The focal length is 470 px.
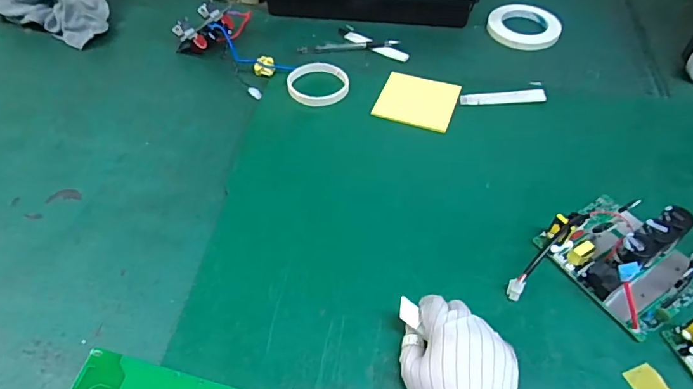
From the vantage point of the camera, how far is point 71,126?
662 mm

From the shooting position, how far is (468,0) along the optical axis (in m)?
0.793

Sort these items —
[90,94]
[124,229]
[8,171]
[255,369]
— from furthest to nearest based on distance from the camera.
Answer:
[90,94], [8,171], [124,229], [255,369]

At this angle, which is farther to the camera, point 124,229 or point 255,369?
point 124,229

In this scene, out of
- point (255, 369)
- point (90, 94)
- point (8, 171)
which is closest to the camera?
point (255, 369)

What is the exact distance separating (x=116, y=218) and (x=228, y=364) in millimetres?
238

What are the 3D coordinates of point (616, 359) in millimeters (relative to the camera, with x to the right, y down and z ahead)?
(258, 158, 450)

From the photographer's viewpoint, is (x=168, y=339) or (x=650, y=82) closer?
(x=168, y=339)

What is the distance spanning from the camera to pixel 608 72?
74.6 centimetres

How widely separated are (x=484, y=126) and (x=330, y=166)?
0.767 feet

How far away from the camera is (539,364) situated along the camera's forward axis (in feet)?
1.448

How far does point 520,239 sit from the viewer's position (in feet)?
1.744

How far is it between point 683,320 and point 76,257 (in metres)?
0.632

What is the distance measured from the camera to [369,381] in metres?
0.436

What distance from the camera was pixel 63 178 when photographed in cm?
60.0

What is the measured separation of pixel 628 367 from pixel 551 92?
1.356 ft

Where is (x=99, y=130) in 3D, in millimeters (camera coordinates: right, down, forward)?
(-344, -90, 658)

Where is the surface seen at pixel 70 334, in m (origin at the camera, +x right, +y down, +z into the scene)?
(-0.274, 0.139, 0.469)

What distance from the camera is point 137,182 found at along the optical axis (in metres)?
0.597

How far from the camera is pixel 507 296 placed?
485 millimetres

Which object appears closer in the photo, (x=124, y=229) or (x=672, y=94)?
(x=124, y=229)

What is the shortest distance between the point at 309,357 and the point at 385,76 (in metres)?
0.445

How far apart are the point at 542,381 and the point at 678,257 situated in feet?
0.752
